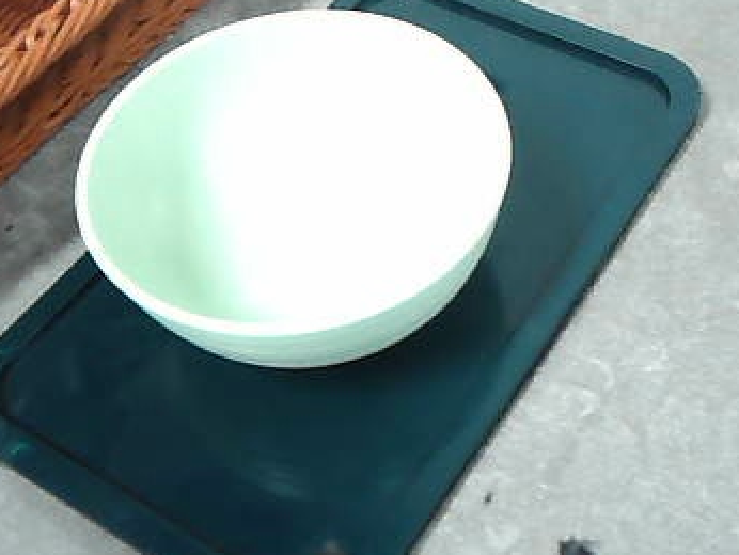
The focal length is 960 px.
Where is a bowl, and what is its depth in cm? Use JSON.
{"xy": [289, 193], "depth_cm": 35.1}
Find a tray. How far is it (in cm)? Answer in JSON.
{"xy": [223, 466], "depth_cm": 31.0}
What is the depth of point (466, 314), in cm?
33.5
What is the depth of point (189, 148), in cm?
33.4
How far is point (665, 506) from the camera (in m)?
0.297
